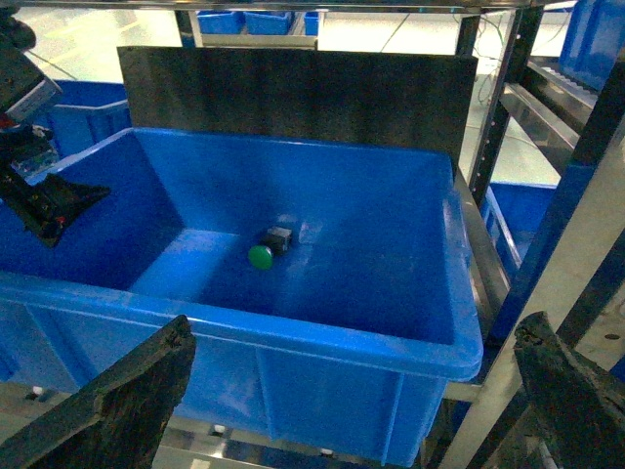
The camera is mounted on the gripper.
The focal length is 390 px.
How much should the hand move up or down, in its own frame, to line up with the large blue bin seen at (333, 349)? 4.3 in down
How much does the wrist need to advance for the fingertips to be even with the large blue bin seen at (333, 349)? 3.9 in
